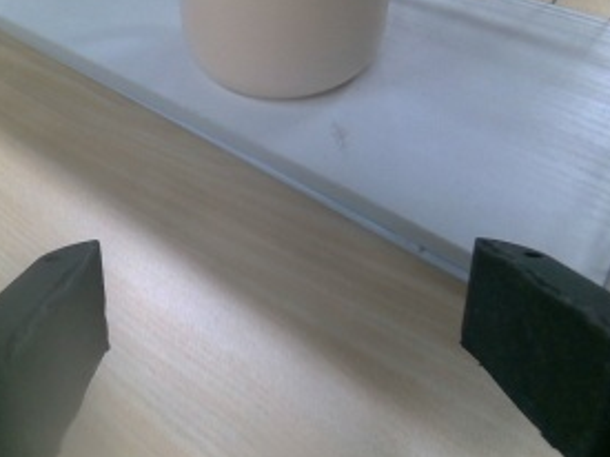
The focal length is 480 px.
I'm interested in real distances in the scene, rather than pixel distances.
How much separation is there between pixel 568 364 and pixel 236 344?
0.329ft

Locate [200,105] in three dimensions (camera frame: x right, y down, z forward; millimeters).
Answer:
(-43, -50, 195)

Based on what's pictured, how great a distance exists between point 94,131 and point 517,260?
184 mm

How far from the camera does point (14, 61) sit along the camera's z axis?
0.774 ft

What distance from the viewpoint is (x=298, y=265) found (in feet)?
0.57

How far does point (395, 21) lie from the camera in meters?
0.23

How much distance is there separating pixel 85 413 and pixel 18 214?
0.291 ft

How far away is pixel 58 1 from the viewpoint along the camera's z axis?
23.7 centimetres

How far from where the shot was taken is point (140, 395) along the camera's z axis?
0.14 m

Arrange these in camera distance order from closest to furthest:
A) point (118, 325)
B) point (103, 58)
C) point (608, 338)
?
point (608, 338) < point (118, 325) < point (103, 58)

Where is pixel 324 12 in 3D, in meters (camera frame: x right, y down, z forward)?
(0.006, -0.075, 0.169)

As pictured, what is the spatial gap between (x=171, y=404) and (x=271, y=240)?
68 mm

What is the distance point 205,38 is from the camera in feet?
0.61

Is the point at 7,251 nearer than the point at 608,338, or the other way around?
the point at 608,338

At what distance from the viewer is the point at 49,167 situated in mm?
195

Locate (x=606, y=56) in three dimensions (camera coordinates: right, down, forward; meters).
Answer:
(0.127, -0.073, 0.224)

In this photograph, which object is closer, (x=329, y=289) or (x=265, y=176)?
(x=329, y=289)

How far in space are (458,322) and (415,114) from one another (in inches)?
3.25

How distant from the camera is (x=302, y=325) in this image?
0.16 m

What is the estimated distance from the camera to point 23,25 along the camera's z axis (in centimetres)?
22.5

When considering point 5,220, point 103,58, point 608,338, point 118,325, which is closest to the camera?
point 608,338

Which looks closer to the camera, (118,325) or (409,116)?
(118,325)
